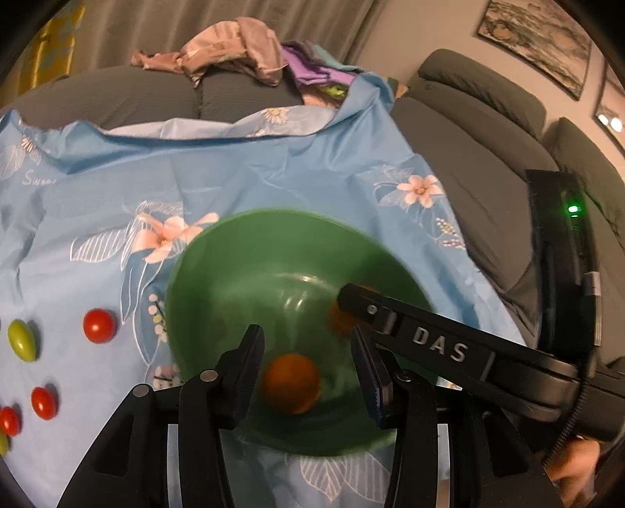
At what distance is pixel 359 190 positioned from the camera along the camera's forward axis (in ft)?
1.721

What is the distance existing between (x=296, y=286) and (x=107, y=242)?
213mm

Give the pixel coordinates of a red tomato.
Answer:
(99, 325)

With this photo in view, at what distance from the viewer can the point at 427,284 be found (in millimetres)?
370

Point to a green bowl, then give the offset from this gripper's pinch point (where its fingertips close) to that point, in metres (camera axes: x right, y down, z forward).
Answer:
(203, 250), offset (-0.082, -0.048, 0.040)

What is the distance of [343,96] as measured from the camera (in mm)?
505

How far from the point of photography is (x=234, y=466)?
4.76 inches

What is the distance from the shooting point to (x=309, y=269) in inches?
10.09

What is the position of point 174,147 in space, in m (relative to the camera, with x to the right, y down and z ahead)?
(-0.279, -0.247, 0.391)

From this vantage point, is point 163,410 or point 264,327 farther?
point 264,327

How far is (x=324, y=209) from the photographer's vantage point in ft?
1.348

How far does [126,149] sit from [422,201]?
2.162ft

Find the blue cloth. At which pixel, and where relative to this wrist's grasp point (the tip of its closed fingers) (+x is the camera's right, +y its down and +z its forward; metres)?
(273, 176), offset (-0.069, -0.201, 0.280)

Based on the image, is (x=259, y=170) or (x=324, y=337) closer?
(x=324, y=337)

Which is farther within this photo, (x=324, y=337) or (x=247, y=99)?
(x=247, y=99)

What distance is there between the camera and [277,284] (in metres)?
0.245

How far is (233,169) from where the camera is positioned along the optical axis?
0.388 metres

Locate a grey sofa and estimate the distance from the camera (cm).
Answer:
(468, 129), 59.7 cm

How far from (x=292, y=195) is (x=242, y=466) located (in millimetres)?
385

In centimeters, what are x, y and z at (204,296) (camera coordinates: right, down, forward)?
(-8.8, 2.4, 18.5)

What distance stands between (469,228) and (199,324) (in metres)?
0.639
